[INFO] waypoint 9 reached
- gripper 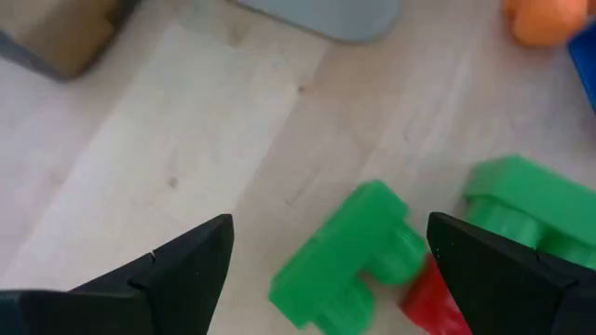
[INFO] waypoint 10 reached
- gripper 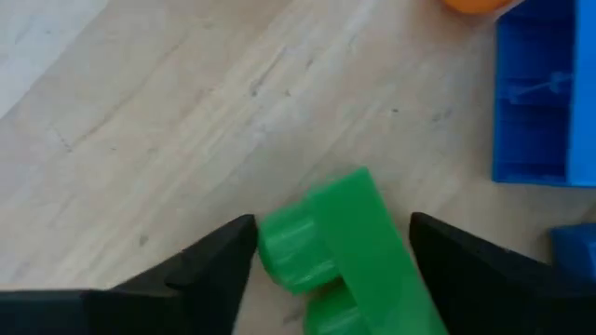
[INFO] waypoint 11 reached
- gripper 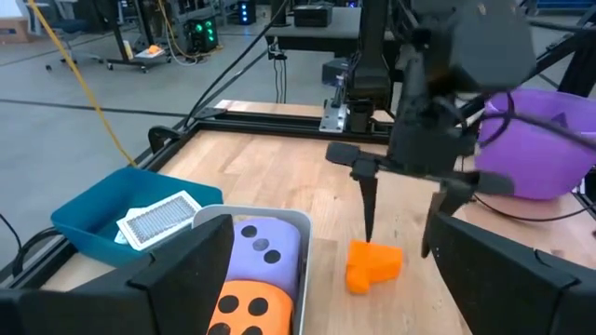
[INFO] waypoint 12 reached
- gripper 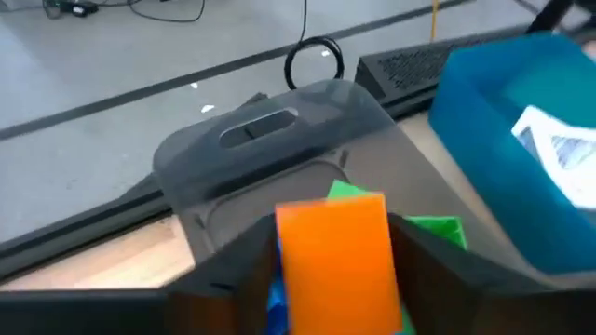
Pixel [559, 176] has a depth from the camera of 0.195 m.
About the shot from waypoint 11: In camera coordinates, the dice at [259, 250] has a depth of 0.300 m.
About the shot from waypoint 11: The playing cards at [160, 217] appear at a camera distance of 0.376 m.
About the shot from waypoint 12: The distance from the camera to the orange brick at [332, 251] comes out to 0.083 m.
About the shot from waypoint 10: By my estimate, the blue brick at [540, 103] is 0.102 m from the camera.
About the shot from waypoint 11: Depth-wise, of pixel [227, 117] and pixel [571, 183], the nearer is pixel [571, 183].
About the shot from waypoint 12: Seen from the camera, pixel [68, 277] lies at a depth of 0.206 m.
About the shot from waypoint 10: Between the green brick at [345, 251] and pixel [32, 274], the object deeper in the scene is pixel [32, 274].
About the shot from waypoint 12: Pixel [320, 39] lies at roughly 1.325 m from the camera.
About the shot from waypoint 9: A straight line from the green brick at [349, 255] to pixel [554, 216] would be 0.077 m long.
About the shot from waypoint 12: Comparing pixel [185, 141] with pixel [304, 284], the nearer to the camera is pixel [304, 284].
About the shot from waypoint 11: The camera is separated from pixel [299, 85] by 3.293 m.
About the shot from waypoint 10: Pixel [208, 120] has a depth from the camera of 0.105 m.
